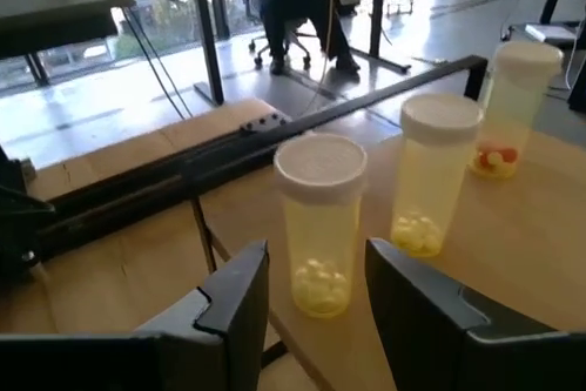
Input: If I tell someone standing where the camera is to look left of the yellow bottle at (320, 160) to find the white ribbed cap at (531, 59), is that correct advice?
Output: No
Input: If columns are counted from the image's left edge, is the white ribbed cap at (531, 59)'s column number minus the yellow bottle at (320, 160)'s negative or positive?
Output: Positive
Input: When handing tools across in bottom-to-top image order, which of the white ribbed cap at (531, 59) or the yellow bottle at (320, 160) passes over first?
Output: The yellow bottle
